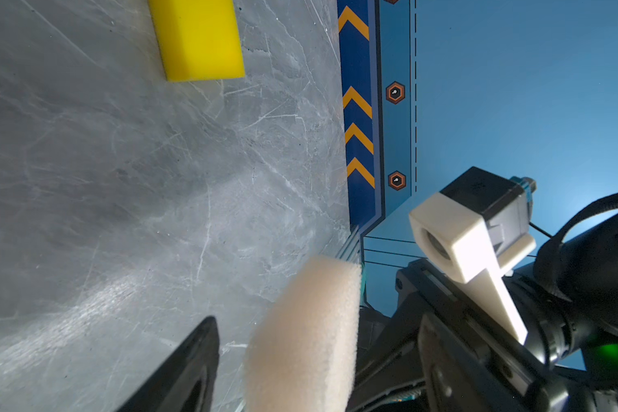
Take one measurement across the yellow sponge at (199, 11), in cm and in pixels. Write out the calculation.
True size ≈ 7.2 cm
Edges: (153, 21), (233, 5)
Size in the image = √((233 − 153)² + (21 − 5)²) = 82 px
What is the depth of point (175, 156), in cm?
23.6
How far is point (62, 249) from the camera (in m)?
0.167
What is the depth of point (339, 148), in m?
0.604
